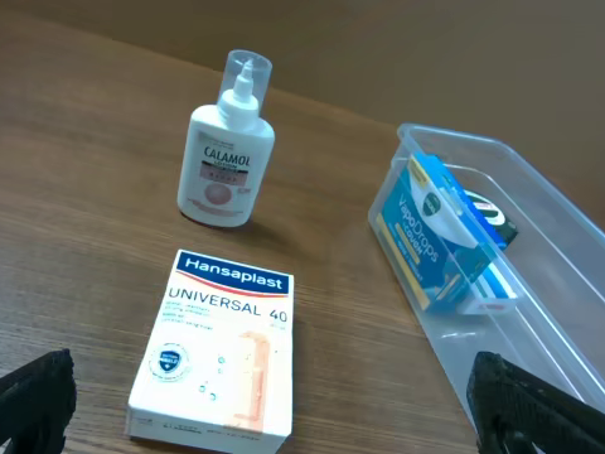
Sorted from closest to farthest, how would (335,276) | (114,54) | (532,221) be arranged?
1. (335,276)
2. (532,221)
3. (114,54)

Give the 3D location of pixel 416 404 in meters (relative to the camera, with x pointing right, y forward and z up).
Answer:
(0.077, 0.283, -0.121)

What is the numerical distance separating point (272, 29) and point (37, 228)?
405 mm

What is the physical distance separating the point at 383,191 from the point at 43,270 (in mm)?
290

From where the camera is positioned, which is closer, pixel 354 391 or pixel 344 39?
pixel 354 391

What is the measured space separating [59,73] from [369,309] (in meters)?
0.422

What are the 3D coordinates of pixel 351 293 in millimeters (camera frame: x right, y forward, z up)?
(39, 340, -54)

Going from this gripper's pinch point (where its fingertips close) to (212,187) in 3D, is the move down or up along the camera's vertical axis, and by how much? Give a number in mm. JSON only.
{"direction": "up", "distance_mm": 65}

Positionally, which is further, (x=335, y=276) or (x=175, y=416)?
(x=335, y=276)

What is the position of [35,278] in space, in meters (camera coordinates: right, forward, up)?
(-0.175, 0.255, -0.034)

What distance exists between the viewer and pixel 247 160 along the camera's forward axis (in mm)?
300

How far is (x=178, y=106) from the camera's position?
1.547 feet

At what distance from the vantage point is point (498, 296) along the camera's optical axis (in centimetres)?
34.1

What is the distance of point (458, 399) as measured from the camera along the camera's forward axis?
0.298 m

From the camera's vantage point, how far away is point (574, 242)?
0.342 metres

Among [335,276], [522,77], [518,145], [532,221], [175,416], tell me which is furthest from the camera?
[518,145]

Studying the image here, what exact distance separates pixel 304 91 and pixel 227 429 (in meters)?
0.501

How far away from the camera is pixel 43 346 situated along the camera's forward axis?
0.226 m

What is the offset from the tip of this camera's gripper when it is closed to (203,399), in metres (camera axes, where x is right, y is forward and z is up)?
(-0.042, 0.105, -0.052)

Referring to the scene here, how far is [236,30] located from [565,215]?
0.445 metres

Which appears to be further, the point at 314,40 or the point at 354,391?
the point at 314,40

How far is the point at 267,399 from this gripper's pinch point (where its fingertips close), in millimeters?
129

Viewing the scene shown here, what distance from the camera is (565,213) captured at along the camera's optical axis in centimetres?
35.5

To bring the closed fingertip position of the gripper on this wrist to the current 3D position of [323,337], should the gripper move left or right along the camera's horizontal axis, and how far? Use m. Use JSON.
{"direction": "right", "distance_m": 0.022}

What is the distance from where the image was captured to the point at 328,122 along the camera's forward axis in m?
0.562

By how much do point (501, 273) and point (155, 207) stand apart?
0.991ft

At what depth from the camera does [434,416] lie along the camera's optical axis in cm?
28.0
